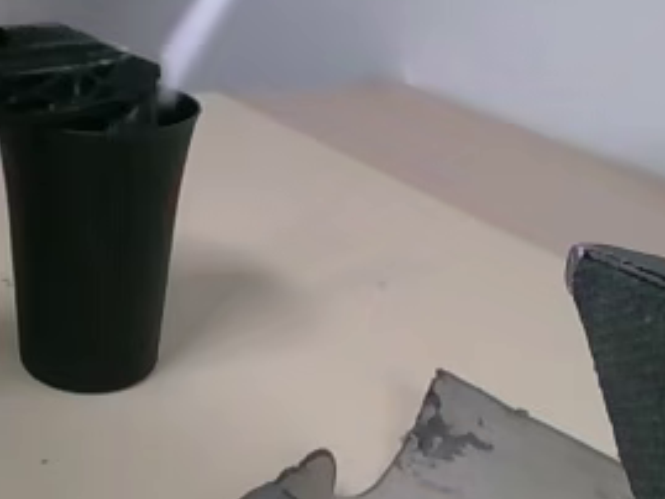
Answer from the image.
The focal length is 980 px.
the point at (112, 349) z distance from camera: 0.379 metres
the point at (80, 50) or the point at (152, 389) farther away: the point at (152, 389)
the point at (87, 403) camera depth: 0.385 metres
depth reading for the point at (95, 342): 0.374 metres
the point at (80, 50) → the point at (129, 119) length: 0.031 metres
